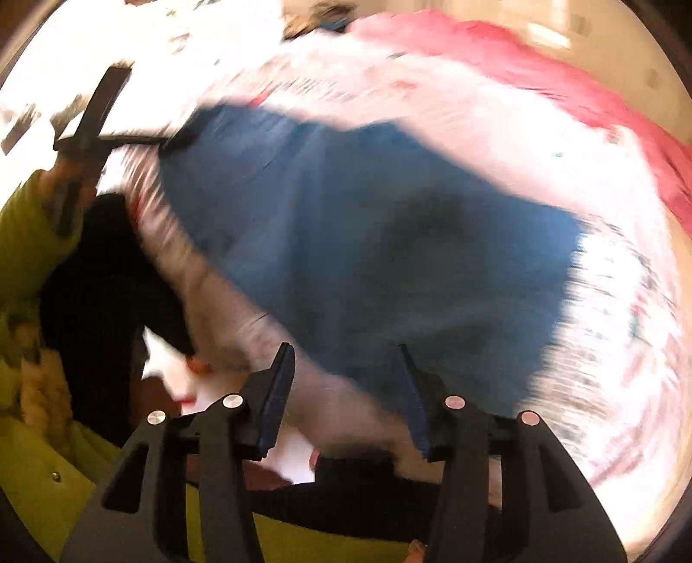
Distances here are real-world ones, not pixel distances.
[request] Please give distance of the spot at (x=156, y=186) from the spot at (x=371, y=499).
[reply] Best guess: 15 inches.
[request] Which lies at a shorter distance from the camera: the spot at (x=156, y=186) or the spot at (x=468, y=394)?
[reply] The spot at (x=468, y=394), I think.
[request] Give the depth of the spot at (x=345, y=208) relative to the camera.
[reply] Estimated at 7 inches.
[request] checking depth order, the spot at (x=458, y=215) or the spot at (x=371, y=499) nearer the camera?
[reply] It looks like the spot at (x=371, y=499) is nearer.
